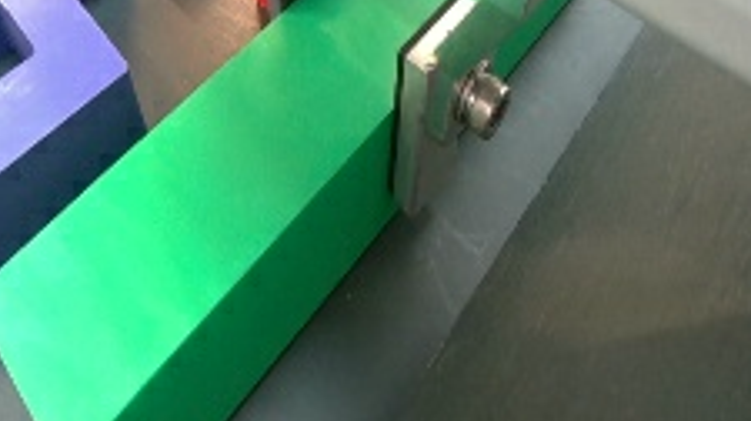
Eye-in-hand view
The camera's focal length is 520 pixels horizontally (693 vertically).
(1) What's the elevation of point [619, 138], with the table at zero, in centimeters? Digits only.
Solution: 2.1
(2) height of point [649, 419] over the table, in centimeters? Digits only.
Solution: 4.7
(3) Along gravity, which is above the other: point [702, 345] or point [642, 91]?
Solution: point [702, 345]
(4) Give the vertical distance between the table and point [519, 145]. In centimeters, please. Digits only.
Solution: 0.0
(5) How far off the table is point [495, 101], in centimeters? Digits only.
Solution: 3.6
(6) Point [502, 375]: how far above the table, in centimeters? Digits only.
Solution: 2.5
